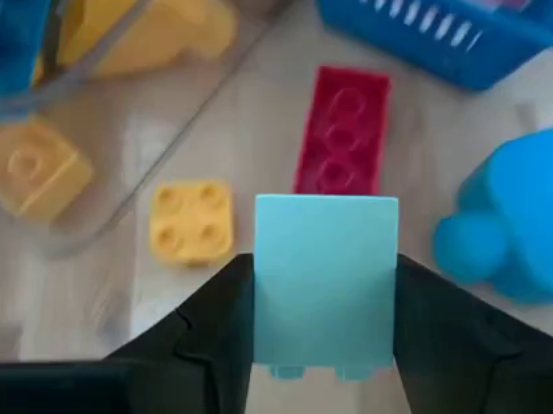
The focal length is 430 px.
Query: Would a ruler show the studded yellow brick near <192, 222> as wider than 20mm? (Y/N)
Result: Y
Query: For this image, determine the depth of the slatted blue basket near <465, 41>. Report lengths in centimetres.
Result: about 17.2cm
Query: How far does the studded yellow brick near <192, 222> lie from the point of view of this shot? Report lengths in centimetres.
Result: about 16.4cm
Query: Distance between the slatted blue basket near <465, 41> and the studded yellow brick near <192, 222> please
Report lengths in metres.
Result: about 0.130m
